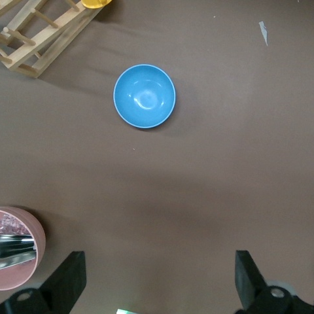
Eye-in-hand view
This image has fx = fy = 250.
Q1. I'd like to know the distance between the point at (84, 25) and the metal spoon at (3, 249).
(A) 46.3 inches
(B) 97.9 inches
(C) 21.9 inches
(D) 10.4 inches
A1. C

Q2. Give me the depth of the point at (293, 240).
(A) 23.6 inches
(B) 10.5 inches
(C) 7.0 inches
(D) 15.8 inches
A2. A

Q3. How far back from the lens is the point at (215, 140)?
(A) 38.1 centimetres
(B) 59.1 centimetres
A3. B

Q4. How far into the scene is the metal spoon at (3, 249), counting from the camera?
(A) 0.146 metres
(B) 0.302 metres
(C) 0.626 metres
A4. C

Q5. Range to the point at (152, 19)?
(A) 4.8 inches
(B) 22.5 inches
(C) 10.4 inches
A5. B

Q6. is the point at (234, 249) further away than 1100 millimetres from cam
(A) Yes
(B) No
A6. B

